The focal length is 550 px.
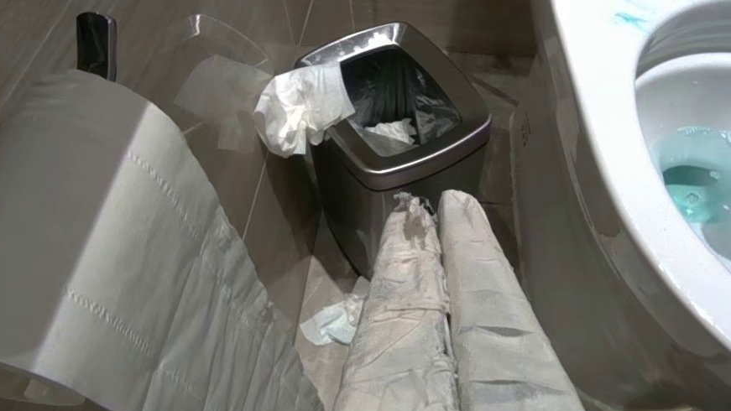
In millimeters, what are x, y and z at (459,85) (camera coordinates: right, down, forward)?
(112, -144, 672)

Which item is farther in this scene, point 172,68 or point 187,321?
point 172,68

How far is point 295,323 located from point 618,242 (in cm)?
52.8

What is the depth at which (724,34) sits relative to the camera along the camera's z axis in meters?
0.565

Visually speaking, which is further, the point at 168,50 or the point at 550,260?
the point at 550,260

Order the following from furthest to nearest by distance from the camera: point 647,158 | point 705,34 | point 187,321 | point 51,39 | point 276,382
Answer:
point 705,34
point 647,158
point 276,382
point 51,39
point 187,321

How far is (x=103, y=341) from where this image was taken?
0.590ft

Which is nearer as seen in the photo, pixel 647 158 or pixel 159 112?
pixel 159 112

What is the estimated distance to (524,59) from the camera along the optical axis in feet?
3.804

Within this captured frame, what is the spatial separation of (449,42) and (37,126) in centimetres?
105.3

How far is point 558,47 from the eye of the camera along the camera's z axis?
1.711 ft

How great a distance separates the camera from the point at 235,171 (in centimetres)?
55.7

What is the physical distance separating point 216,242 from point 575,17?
424 millimetres

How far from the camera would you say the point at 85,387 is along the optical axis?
172 millimetres

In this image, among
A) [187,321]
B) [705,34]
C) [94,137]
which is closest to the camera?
[94,137]

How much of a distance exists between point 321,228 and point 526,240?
342mm

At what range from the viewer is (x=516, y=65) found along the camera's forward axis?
1.153 m

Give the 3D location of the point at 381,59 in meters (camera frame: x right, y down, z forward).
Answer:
(0.019, -0.189, 0.731)

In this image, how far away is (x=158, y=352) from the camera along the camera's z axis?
216 millimetres

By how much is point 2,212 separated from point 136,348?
0.210ft

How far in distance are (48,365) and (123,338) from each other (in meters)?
0.032

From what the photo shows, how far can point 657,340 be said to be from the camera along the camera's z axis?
1.442 feet

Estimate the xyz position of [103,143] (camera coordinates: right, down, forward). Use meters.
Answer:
(-0.091, -0.021, 0.193)
